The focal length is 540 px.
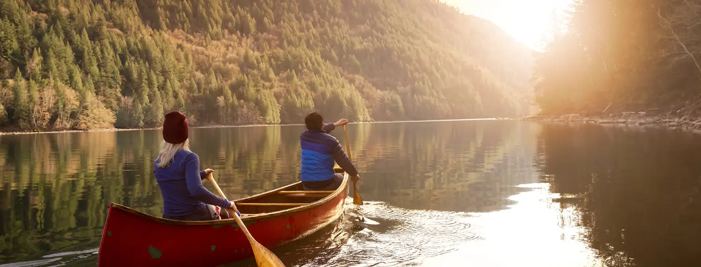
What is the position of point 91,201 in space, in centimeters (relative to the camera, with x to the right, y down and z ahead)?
(-822, 217, 1711)

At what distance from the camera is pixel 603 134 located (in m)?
47.2

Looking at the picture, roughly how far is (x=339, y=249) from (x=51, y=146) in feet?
159

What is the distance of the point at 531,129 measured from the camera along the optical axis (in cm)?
6900

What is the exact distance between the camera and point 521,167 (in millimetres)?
25375

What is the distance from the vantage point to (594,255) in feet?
32.4

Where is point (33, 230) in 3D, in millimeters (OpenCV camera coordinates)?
(-7479, 2302, 12734)

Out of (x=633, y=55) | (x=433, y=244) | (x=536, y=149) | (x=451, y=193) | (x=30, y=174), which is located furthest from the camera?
(x=633, y=55)

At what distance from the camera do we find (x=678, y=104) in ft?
188

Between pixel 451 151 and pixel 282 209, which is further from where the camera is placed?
pixel 451 151

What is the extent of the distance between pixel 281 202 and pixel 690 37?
168 feet

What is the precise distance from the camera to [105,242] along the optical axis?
781cm

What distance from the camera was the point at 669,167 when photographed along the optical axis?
22.1 m

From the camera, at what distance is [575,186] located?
18.5 metres

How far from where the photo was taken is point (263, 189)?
19.9 meters

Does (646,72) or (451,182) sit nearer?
(451,182)

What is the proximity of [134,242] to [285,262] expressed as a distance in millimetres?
2991

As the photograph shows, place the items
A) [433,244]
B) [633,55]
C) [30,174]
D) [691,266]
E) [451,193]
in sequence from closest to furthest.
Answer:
[691,266] < [433,244] < [451,193] < [30,174] < [633,55]

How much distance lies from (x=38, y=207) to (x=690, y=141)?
117 ft

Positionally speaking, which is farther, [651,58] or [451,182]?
[651,58]

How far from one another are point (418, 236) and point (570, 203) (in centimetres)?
585

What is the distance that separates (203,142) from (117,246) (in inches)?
1924

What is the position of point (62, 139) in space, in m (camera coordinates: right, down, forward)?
(-37.51, 0.76, 70.19)
